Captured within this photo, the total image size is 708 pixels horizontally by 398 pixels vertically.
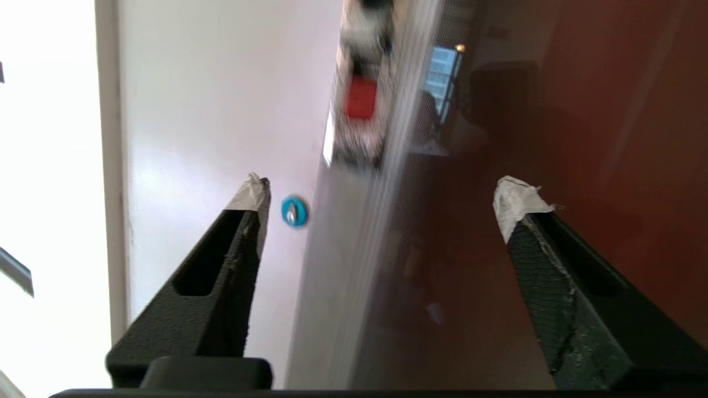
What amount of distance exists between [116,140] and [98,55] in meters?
0.160

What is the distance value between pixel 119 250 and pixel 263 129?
0.510 meters

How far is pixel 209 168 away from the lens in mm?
610

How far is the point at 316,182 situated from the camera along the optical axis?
0.519m

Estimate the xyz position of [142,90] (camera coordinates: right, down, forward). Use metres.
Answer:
(-0.392, -0.200, 0.643)

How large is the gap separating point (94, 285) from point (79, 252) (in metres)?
0.082

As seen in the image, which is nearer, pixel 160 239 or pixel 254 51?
pixel 254 51

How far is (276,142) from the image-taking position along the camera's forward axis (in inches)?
21.14

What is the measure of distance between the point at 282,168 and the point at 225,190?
0.131 meters

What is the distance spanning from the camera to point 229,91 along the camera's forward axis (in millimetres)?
555

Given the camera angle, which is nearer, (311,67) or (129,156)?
(311,67)

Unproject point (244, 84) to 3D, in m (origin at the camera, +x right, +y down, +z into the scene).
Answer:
(-0.170, -0.177, 0.539)

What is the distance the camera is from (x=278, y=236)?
0.572 m

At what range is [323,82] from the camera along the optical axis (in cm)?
48.0

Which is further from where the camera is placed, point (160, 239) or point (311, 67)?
point (160, 239)

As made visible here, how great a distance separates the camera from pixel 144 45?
61.5cm

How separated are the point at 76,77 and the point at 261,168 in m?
0.440

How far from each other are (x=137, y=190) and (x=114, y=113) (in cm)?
15.8

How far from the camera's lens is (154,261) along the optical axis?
73.4 cm

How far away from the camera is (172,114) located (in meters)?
0.623

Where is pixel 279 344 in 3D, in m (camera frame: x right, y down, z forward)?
(-0.135, 0.251, 0.617)
